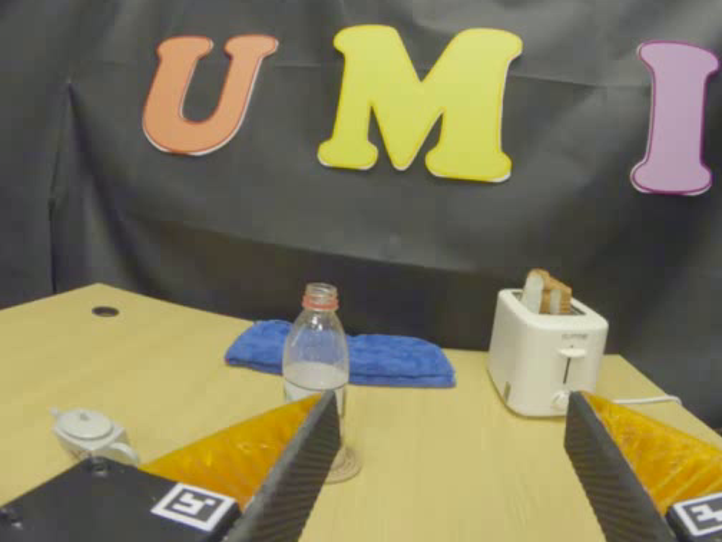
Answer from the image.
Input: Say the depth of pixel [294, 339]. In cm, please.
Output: 40.8 cm.
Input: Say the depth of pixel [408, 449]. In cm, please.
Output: 50.9 cm.
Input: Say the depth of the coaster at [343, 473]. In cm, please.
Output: 45.0 cm.
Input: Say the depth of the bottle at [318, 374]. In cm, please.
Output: 40.2 cm.
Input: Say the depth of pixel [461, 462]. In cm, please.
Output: 47.9 cm.
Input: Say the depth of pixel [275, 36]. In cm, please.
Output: 83.5 cm.
